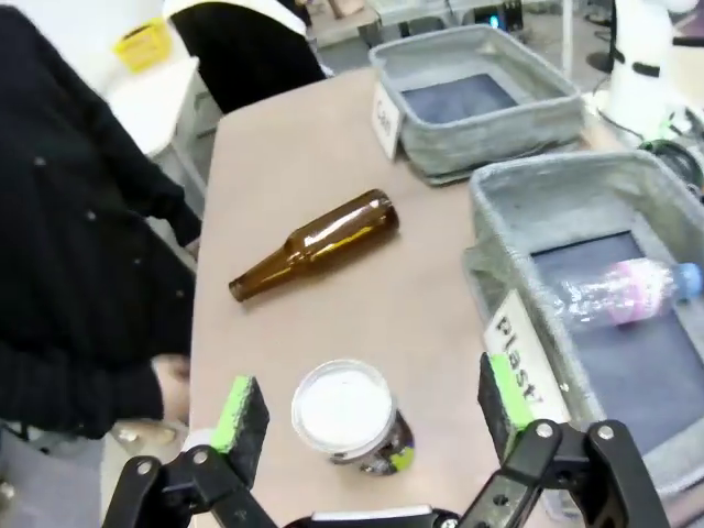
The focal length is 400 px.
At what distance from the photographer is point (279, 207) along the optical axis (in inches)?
20.24

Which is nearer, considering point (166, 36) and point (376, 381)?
point (376, 381)

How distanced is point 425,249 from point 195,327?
0.27 m

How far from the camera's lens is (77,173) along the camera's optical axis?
40.0 centimetres

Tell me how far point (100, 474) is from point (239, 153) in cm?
132.6

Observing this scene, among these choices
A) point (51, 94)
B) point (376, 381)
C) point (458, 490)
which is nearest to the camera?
point (376, 381)

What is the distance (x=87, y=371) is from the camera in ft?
1.31

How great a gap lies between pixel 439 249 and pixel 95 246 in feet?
1.33

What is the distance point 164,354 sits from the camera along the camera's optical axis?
52.2 centimetres

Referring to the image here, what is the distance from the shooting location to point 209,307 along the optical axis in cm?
43.9

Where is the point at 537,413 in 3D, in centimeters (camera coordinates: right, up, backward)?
(13.2, -10.2, -25.2)

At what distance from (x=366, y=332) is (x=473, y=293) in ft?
0.36

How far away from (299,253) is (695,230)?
397mm

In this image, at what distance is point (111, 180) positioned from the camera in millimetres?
496

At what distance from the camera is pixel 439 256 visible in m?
0.41

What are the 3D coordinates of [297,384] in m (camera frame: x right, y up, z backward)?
(-0.050, -0.106, -0.358)

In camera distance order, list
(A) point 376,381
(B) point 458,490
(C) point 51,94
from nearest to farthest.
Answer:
(A) point 376,381 → (B) point 458,490 → (C) point 51,94

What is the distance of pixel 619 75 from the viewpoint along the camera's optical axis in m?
0.56

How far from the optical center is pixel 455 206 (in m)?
0.44

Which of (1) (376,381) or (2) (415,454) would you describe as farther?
(2) (415,454)

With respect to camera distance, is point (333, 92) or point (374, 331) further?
point (333, 92)

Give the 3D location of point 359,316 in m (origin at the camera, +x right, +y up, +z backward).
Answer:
(0.007, -0.045, -0.387)

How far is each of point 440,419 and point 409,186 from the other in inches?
11.19
